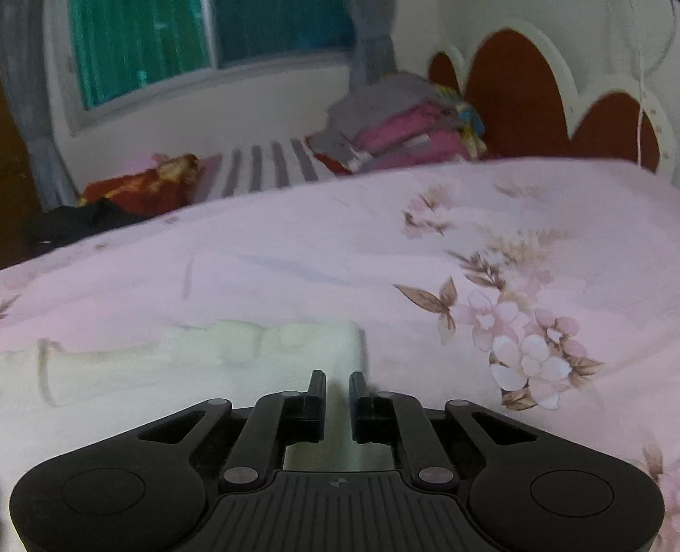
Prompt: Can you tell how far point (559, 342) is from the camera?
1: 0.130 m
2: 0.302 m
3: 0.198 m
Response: 3: 0.198 m

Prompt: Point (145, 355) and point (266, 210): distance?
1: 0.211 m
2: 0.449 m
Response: 1: 0.211 m

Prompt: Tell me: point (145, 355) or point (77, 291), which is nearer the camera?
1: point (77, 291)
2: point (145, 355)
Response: 2: point (145, 355)

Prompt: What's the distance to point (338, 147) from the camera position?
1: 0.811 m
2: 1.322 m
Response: 2: 1.322 m

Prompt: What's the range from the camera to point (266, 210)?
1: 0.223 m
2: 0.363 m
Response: 2: 0.363 m

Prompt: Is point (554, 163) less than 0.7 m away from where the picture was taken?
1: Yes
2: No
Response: 1: Yes

